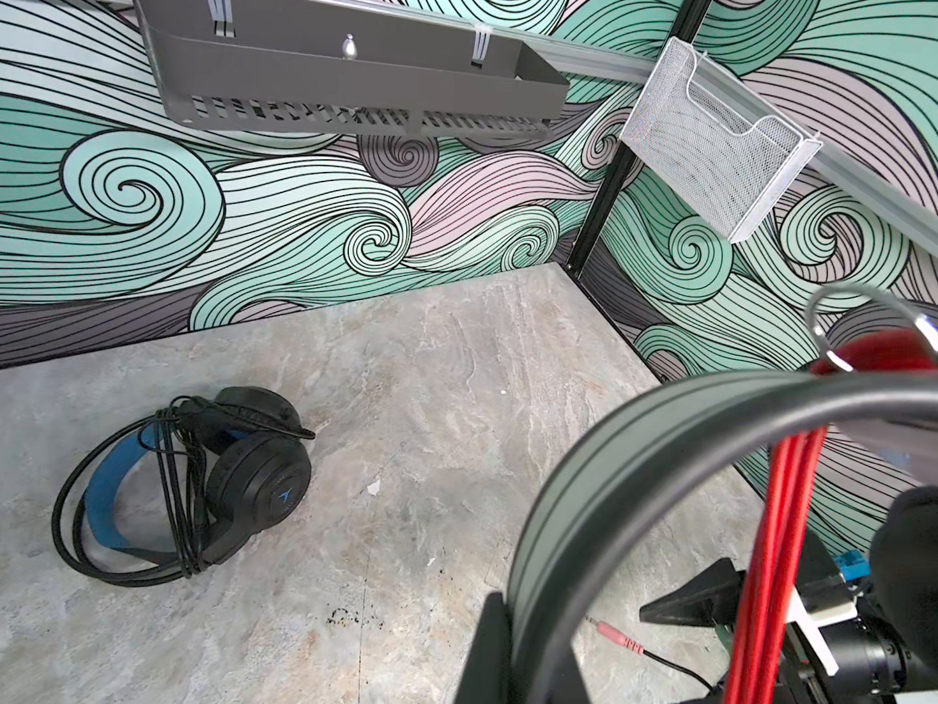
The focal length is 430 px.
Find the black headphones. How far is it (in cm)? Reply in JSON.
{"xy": [243, 478], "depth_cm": 41.9}
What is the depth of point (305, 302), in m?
0.704
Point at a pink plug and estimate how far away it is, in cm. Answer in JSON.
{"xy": [620, 636], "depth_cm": 50.7}
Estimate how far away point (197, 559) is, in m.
0.406
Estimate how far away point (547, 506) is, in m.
0.078
